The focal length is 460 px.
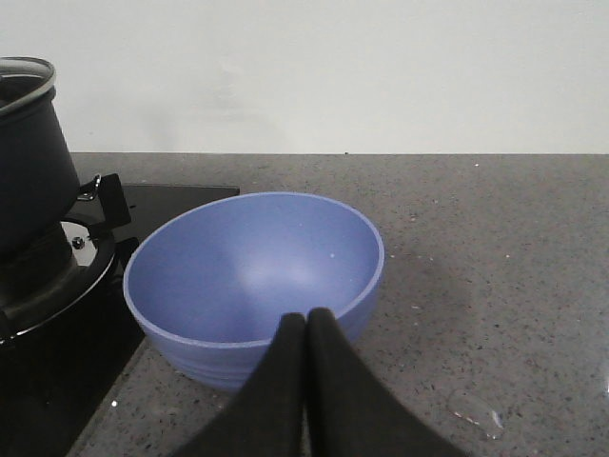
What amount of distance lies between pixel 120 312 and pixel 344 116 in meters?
0.338

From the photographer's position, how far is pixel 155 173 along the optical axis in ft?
1.815

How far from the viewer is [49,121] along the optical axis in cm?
32.6

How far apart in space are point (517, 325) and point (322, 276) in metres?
0.131

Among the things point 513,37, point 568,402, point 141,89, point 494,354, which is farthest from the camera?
point 141,89

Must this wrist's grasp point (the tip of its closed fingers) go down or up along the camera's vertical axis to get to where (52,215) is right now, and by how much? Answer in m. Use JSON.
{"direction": "up", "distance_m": 0.034}

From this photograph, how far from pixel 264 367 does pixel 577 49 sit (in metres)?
0.517

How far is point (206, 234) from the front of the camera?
1.056 ft

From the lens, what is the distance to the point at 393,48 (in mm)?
505

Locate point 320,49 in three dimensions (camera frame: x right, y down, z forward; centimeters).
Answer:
(1.3, -18.8, 51.9)

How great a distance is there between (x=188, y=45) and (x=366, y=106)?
0.218m

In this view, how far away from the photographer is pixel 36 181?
1.028 ft

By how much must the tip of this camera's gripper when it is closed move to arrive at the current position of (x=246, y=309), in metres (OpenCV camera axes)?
(-0.043, 0.031, 0.202)

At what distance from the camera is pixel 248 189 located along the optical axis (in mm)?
502

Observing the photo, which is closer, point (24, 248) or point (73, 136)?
point (24, 248)

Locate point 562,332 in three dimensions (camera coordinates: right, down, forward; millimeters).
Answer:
(161, 72, 297)

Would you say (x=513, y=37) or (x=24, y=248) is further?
(x=513, y=37)

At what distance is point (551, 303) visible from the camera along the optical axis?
32.1 cm

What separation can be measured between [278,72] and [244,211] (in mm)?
267

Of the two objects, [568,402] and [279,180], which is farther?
[279,180]

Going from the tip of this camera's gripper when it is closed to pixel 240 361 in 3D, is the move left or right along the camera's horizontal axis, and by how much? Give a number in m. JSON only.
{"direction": "left", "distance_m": 0.031}

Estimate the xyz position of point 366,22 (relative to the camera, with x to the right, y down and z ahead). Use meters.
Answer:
(0.062, -0.208, 0.496)

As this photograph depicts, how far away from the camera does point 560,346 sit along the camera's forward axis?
0.288 metres

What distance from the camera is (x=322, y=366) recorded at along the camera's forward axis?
86mm

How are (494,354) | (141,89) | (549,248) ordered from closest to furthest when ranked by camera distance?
(494,354), (549,248), (141,89)

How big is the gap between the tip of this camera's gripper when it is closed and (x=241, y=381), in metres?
0.119

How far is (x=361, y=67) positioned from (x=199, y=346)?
0.401 metres
